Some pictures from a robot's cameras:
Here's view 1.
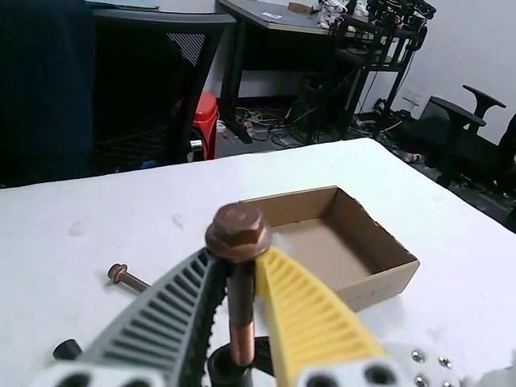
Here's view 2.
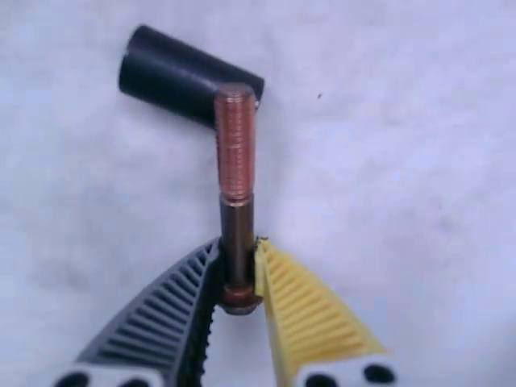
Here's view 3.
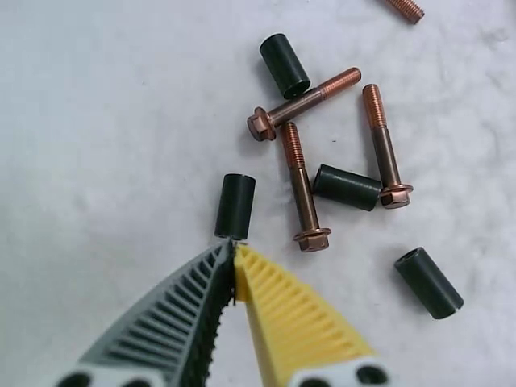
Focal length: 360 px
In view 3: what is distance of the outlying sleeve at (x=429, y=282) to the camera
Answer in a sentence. The outlying sleeve at (x=429, y=282) sits about 0.2 meters away.
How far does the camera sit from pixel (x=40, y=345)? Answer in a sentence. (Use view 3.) I'd estimate 0.2 meters.
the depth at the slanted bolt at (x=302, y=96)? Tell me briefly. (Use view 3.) Approximately 0.2 meters.
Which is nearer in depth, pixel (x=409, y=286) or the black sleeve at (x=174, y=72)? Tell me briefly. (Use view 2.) Closer: the black sleeve at (x=174, y=72)
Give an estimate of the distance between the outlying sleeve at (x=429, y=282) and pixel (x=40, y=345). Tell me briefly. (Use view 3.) Approximately 0.2 meters.
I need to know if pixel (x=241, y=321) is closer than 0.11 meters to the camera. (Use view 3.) No.
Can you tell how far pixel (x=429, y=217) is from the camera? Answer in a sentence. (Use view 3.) It's 0.2 meters away.
